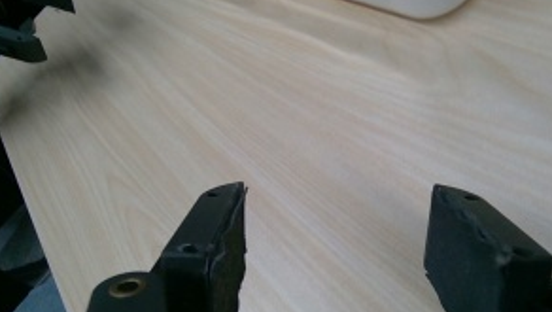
[request] For this image, determine the depth of the spot at (467, 252). Report lengths in centimeters. A rough figure will do.
[reply] 8 centimetres.
[request] nearer the camera? the spot at (329, 222) or the spot at (150, 84)
[reply] The spot at (329, 222).
[request] What is the distance between the spot at (150, 84) and the spot at (329, 222), measured point to point? Report lengths in centimeters. A rough figure will do.
[reply] 21 centimetres.
[request] quick q: the spot at (159, 106) under 20 centimetres from the cam?
[reply] No.
[request] In terms of distance to the camera, which is greater: the spot at (320, 299) or the spot at (297, 197)?
[reply] The spot at (297, 197).
[request] Distance between the spot at (320, 299) and the spot at (159, 106) please
Report lengths in centimeters. A rough figure will do.
[reply] 20 centimetres.
[request] What distance is the spot at (382, 212) from the camera at? Report lengths in centimeters. A rough figure will do.
[reply] 18 centimetres.
